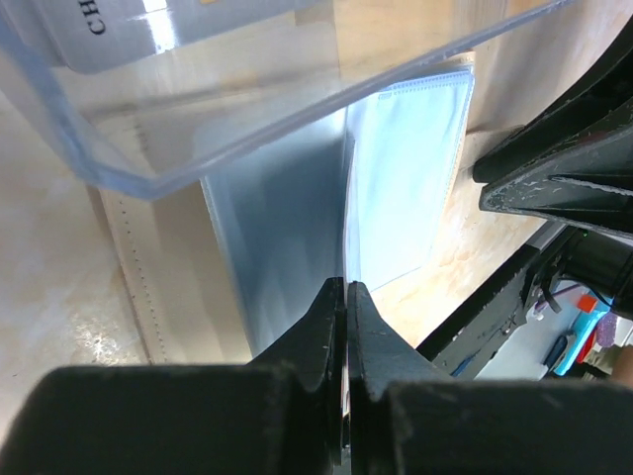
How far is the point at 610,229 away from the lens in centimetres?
19.8

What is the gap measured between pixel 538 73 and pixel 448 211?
9.8cm

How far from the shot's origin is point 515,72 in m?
0.221

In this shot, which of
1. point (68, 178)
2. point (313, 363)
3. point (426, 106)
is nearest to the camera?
point (313, 363)

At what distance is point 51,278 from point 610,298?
0.499m

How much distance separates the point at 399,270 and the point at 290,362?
5.93 inches

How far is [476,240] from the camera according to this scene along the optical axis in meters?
0.289

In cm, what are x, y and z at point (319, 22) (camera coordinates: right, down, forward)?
(0.1, -6.3, 12.4)

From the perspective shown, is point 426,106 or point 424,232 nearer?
point 426,106

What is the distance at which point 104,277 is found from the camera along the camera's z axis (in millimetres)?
115

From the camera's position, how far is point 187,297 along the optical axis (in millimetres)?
137

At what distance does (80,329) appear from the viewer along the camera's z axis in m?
0.117

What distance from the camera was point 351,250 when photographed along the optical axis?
18.1 centimetres

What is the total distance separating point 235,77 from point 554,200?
0.553ft

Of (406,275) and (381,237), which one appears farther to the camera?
(406,275)

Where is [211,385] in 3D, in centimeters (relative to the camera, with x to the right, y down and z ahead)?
(-0.8, 1.1, 3.3)

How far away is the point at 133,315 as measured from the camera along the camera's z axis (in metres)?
0.126
